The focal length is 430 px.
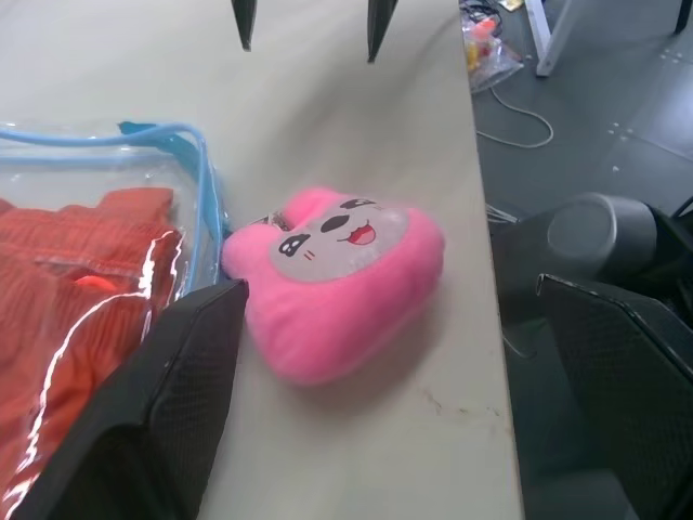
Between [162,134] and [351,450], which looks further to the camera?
[162,134]

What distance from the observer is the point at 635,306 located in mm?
73

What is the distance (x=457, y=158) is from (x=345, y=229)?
0.434 feet

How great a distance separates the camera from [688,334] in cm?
6.7

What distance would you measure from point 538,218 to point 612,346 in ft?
1.222

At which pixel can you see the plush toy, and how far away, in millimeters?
(337, 276), 155 millimeters

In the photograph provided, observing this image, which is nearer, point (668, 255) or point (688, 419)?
point (688, 419)

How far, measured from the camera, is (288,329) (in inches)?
6.01

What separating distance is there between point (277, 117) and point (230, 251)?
14.6 cm

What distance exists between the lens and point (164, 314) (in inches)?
2.94

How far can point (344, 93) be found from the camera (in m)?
0.308

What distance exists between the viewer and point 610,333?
2.95 inches

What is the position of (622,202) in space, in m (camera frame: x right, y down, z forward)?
(0.234, -0.051, 0.358)

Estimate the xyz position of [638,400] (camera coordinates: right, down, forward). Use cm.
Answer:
(4.7, 2.2, 6.8)

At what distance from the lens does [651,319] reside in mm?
69

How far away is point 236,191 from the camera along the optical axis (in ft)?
0.816

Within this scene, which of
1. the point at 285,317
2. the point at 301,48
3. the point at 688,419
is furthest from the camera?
the point at 301,48

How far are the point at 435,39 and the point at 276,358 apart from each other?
300 millimetres
